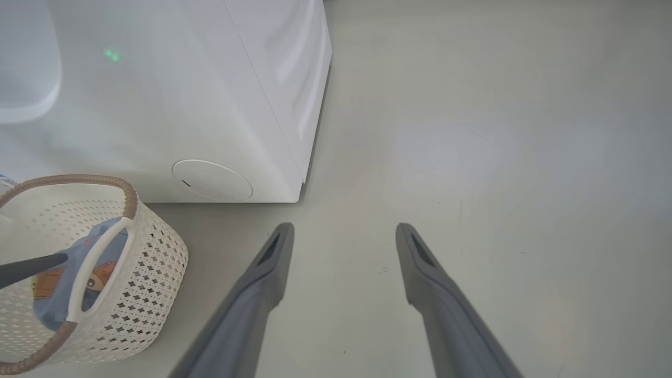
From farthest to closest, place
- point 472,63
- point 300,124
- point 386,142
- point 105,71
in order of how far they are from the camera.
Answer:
point 472,63, point 386,142, point 300,124, point 105,71

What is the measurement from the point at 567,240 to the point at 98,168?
2.074ft

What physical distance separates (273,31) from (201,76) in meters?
0.13

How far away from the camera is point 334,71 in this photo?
1.982ft

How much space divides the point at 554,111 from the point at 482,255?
0.30m

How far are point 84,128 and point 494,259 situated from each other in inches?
19.91

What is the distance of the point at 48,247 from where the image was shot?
1.305 feet

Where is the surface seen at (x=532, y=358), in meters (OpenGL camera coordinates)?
(0.203, -0.174, -0.256)

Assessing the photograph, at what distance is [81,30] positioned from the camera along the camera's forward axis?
0.597 feet

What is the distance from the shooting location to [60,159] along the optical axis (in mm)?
348

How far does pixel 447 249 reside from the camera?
1.093ft

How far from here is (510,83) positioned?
1.583 ft

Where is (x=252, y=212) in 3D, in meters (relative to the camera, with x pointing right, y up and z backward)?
(-0.131, -0.039, -0.418)

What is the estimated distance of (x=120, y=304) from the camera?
0.28 m

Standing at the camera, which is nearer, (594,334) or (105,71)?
(105,71)

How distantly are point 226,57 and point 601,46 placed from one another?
0.72 meters

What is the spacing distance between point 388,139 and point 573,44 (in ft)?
1.52

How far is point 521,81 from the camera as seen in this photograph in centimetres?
48.2

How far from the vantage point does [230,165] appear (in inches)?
12.56

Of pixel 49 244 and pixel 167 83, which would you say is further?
pixel 49 244

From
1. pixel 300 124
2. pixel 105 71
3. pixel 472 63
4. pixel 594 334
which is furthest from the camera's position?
pixel 472 63

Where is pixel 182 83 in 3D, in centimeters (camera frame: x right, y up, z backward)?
(-12.8, 8.9, -21.6)

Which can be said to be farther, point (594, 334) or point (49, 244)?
point (49, 244)
